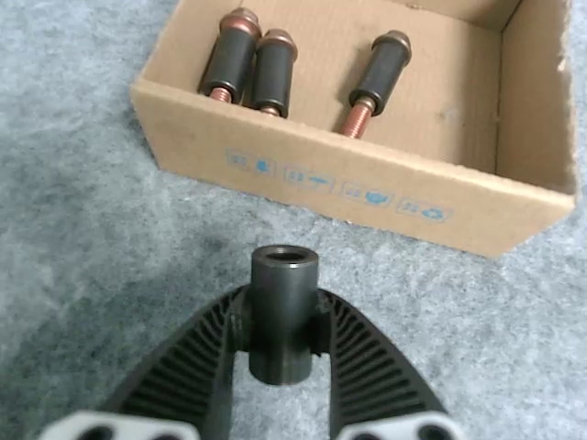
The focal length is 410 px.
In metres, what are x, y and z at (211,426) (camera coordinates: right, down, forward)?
(-0.018, 0.039, 0.079)

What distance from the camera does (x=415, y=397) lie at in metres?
0.08

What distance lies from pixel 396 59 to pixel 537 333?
0.14 meters

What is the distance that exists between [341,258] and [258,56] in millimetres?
104

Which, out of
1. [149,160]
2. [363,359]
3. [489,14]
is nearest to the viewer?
[363,359]

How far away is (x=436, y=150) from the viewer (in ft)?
0.65

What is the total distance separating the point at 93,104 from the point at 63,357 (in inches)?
4.37

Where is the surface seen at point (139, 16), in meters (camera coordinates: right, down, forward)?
(-0.086, -0.107, 0.216)

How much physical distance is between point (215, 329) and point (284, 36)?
5.75 inches

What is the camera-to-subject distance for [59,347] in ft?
0.48

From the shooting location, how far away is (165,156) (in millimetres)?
166

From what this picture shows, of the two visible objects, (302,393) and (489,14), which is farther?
(489,14)

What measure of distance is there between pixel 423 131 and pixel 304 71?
0.222 feet

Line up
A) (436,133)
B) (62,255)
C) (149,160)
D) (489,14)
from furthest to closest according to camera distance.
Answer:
(489,14)
(436,133)
(149,160)
(62,255)

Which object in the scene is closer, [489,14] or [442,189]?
[442,189]

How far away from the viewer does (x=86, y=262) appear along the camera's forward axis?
0.520 ft

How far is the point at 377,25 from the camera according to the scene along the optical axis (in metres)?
0.23

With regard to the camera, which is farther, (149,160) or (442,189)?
(149,160)

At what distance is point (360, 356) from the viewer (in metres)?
0.10

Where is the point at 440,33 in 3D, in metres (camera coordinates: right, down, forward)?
(0.077, -0.105, 0.234)

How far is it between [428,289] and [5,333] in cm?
15.8

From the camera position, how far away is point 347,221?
0.18 meters

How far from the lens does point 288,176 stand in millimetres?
157
